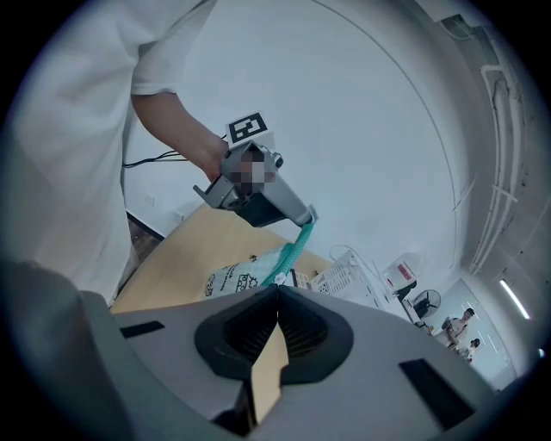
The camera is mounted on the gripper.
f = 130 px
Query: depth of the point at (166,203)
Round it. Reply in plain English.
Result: The point at (166,203) has a depth from the camera of 83 cm.
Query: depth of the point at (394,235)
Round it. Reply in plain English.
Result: The point at (394,235) has a depth from the camera of 100 cm.
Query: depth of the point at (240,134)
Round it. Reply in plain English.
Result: The point at (240,134) has a depth from the camera of 16 cm.
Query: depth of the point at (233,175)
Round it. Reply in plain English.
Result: The point at (233,175) has a depth from the camera of 16 cm.
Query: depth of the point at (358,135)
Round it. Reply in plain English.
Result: The point at (358,135) has a depth from the camera of 61 cm.
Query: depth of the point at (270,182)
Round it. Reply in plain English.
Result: The point at (270,182) has a depth from the camera of 16 cm.
